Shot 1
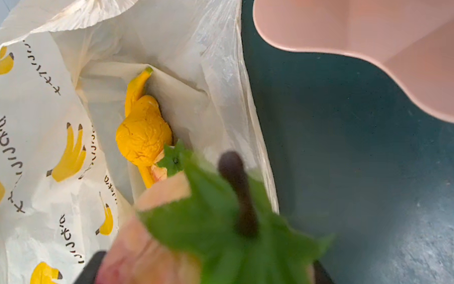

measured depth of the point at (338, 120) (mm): 239
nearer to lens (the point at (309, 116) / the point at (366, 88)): point at (366, 88)
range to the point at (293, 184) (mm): 287
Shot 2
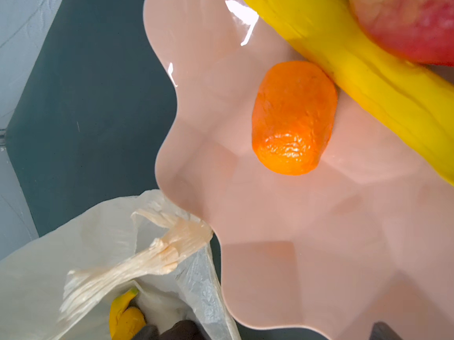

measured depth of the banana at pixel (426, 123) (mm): 109
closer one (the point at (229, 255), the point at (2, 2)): point at (229, 255)
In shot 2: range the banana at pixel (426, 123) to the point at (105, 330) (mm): 473
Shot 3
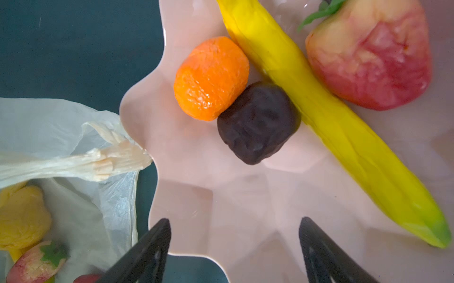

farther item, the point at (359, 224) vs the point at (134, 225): point at (134, 225)
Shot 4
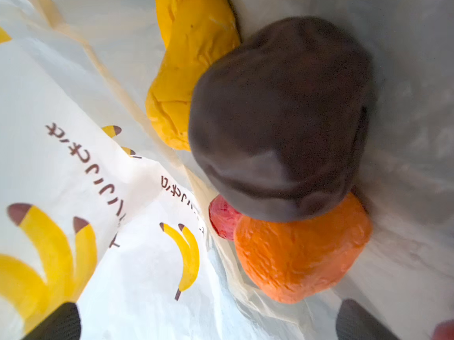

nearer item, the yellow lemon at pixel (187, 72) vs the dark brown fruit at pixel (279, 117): dark brown fruit
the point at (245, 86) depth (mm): 76
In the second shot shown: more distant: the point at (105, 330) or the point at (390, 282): point at (105, 330)
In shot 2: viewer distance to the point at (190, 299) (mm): 278
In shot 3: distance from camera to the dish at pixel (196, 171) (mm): 150
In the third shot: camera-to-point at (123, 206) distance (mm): 206
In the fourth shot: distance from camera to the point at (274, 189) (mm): 77
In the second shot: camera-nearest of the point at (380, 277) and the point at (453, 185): point at (453, 185)
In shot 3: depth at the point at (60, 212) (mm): 255
